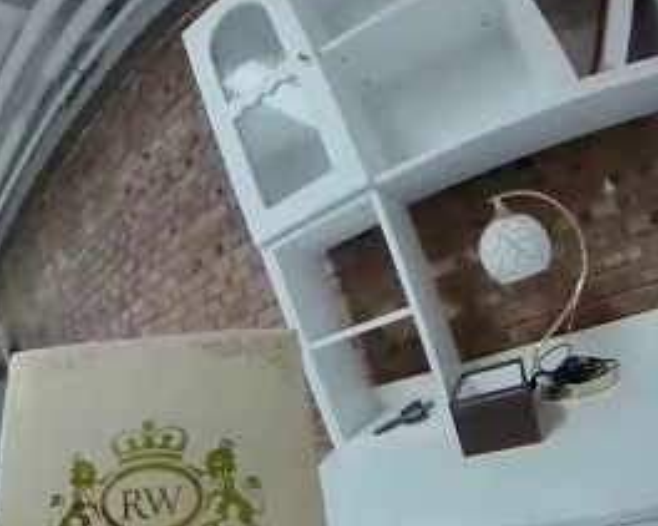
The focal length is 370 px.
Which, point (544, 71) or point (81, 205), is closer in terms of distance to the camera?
point (544, 71)

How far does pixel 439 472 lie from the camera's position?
49.4cm

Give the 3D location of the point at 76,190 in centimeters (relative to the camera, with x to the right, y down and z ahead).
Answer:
(-127.7, -43.0, 179.4)

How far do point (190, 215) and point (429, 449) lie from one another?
1.18m

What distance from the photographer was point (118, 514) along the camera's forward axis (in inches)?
4.65

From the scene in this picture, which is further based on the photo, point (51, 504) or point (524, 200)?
point (524, 200)

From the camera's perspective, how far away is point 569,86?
598 millimetres

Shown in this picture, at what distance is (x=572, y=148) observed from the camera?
2.771ft

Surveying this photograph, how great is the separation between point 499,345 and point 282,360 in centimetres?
87.9

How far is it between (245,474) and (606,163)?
1.02 meters

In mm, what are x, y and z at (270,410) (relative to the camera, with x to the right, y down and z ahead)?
(-27, 66, 160)

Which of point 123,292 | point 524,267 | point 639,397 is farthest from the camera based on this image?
point 123,292

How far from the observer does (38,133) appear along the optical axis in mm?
1703

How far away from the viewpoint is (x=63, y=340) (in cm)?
193.3

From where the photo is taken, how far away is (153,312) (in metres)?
1.52

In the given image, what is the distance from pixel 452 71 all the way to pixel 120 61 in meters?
1.50

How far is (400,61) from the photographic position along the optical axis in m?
0.90

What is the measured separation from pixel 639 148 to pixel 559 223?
27.2cm

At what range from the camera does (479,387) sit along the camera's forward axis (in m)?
0.68

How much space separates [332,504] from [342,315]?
590 mm

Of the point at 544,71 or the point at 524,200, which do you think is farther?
the point at 524,200

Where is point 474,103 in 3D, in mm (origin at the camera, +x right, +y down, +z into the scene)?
(342, -397, 893)

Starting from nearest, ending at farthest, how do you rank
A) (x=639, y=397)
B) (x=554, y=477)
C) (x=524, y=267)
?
(x=554, y=477) → (x=639, y=397) → (x=524, y=267)
